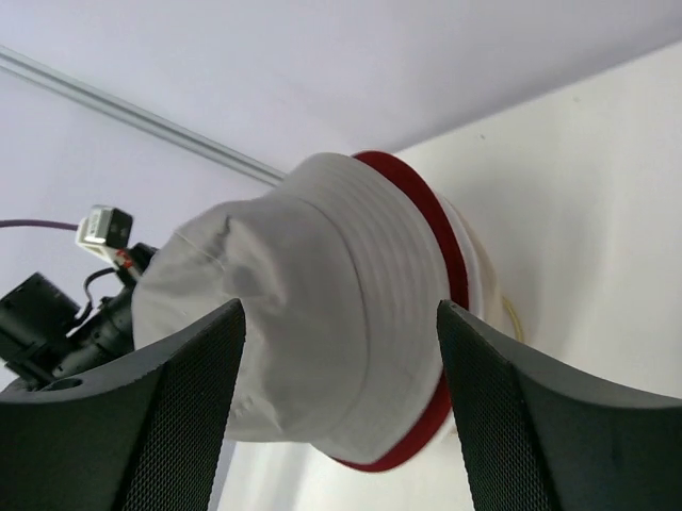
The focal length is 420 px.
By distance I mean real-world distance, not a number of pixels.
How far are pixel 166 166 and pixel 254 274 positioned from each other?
675 mm

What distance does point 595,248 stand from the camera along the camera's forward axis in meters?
0.334

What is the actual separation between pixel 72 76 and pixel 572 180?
2.550 feet

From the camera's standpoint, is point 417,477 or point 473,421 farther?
point 417,477

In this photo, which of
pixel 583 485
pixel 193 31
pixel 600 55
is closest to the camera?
pixel 583 485

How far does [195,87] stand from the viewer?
0.617m

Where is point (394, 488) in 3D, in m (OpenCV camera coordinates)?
(0.055, 0.242, 0.425)

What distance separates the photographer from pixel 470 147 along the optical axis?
505mm

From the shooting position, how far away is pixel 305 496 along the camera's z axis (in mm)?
548

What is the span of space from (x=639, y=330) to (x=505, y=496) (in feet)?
0.872

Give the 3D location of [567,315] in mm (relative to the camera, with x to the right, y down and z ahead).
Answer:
(185, 50, 335)

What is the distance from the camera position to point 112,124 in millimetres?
748

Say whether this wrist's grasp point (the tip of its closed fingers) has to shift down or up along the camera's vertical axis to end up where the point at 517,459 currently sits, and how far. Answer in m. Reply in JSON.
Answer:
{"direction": "down", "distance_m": 0.024}

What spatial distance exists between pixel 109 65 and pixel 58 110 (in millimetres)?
162

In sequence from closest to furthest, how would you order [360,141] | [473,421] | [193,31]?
[473,421]
[193,31]
[360,141]

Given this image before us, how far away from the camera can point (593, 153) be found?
367 millimetres

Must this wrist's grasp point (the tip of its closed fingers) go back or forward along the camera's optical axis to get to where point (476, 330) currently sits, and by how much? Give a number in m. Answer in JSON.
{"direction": "back", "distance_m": 0.038}

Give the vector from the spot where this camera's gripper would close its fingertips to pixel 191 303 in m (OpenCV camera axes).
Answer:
(-0.080, 0.010, 0.074)

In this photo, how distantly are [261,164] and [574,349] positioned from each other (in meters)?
0.697

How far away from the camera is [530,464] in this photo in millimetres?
76

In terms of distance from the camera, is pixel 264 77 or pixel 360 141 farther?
pixel 360 141

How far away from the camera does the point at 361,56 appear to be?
0.448 metres

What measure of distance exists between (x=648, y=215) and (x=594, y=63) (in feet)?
0.521

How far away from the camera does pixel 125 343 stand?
38.9 cm

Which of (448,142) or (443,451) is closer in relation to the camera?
(443,451)

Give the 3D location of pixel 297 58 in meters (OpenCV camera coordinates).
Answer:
(-0.051, -0.229, 0.479)

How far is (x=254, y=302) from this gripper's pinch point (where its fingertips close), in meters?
0.069
